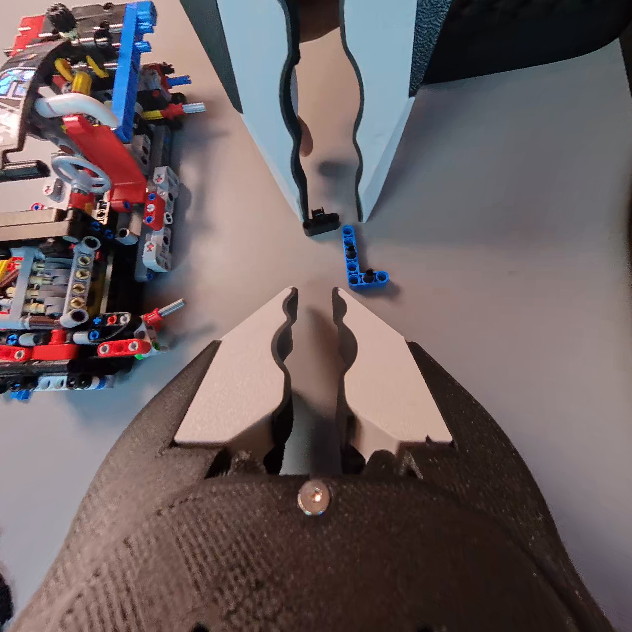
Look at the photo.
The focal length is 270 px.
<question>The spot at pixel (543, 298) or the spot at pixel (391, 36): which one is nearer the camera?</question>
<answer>The spot at pixel (391, 36)</answer>
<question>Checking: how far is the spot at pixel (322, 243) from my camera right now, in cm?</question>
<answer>About 16.9 cm</answer>
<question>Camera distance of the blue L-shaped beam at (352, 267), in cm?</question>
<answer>About 16.0 cm</answer>
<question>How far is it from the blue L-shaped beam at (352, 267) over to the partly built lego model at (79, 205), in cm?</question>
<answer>About 14.6 cm</answer>
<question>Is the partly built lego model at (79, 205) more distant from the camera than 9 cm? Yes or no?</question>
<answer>Yes</answer>
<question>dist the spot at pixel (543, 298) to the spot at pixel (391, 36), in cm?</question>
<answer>About 14.4 cm</answer>
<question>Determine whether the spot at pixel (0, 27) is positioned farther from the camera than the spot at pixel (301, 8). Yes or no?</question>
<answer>Yes</answer>
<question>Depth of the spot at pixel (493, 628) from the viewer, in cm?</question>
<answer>About 3.7 cm</answer>
